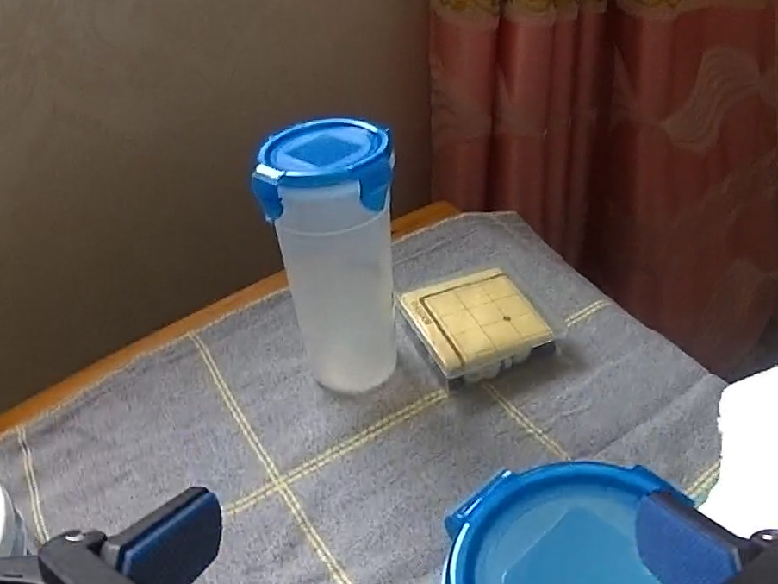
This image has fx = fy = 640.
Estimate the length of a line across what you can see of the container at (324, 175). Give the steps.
Real size ≈ 17.3 cm
Edge pixels: (321, 119), (326, 387)
Size in the image = √((326 - 321)² + (387 - 119)²) = 268 px
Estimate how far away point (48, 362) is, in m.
0.630
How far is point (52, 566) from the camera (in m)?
0.081
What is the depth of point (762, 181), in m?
0.967
